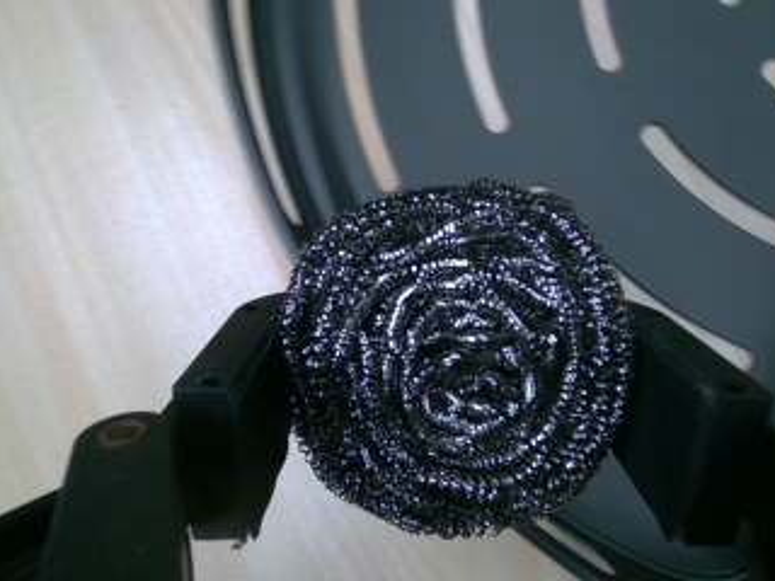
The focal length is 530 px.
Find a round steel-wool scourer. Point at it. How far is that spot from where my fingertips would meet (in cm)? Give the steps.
Where the fingertips would meet: at (433, 320), depth ≈ 11.2 cm
Round steel-wool scourer: at (458, 342), depth ≈ 6.6 cm
Forward = object depth - fingertip depth = 6.6 - 11.2 = -4.6 cm
Right of the fingertips ≈ 0.0 cm
Down from the fingertips ≈ 0.0 cm
Distance = √(forward² + right² + down²) = √((-4.6)² + 0.0² + 0.0²) = 4.6 cm
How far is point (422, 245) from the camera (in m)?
0.07
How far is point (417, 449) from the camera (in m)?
0.07
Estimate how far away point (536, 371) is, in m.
0.07
